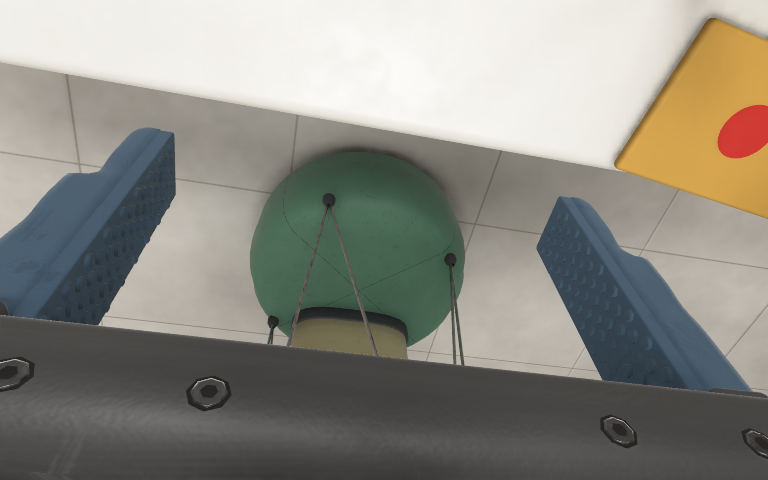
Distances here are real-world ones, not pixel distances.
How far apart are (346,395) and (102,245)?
0.066 meters

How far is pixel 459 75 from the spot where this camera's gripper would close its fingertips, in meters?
0.251

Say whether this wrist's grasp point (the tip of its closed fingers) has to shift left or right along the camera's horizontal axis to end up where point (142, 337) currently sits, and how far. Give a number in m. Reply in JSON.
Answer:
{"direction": "left", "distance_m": 0.025}

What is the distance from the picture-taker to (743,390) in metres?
0.094

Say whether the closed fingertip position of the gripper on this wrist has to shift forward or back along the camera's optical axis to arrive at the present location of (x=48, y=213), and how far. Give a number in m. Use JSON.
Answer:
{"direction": "back", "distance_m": 0.054}

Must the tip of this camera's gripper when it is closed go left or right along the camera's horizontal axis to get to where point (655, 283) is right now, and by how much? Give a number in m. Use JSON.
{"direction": "right", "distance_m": 0.068}

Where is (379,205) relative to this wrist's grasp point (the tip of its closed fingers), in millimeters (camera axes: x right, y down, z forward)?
(-6, -60, 942)

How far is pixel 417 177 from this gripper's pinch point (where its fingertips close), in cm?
106.3

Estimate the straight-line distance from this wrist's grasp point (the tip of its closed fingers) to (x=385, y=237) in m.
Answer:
0.979

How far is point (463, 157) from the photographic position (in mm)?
1269

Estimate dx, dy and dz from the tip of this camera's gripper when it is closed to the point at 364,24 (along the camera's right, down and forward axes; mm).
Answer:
(-9, -133, 197)

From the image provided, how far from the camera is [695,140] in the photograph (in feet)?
1.307

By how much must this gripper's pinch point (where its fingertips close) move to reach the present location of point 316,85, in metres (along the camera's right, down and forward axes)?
(-0.045, -0.098, 0.219)

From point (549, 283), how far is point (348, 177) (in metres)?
0.738

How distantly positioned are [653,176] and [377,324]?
0.885m

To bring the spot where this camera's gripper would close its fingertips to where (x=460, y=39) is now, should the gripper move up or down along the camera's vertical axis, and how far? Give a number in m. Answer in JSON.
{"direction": "up", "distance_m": 0.126}

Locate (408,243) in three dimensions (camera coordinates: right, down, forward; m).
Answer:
(0.055, 0.008, 1.143)

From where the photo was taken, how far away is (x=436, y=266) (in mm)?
1182

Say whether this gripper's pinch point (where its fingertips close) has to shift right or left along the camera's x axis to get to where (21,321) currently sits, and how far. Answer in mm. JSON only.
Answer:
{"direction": "left", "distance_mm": 39}

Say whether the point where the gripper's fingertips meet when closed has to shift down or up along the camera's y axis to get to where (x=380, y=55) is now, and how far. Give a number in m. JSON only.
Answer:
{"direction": "up", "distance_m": 0.116}
